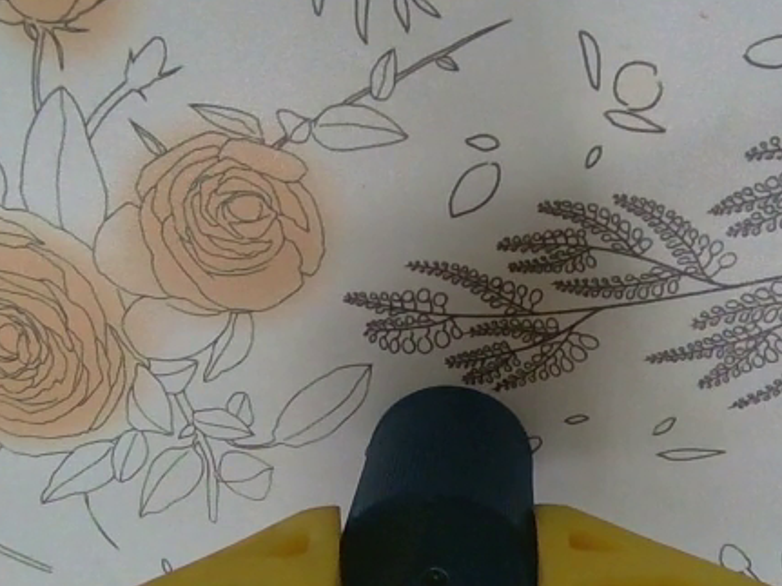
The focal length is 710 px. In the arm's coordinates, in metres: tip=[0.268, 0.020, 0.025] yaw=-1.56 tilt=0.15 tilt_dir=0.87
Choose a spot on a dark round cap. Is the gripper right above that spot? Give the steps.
Dark round cap: pixel (438, 517)
Going straight down, the gripper lands at: (437, 547)
Gap right in the picture ~ 0.001 m
Gap up in the picture ~ 0.011 m
Picture right, in the arm's axes = (cos(yaw), sin(yaw)) = (cos(-1.56), sin(-1.56)) = (0.011, -1.000)
Picture up, in the arm's axes = (-sin(yaw), cos(yaw)) = (1.000, 0.011)
Move = gap right * picture right + gap up * picture up = 0.001 * (0.011, -1.000) + 0.011 * (1.000, 0.011) = (0.011, -0.001) m
Target = tip + move = (0.268, 0.020) + (0.011, -0.001) = (0.279, 0.019) m
Length of the move = sqrt(0.011**2 + (-0.001)**2) = 0.011 m
Lined up (within 0.02 m)? 0.011 < 0.02, so yes
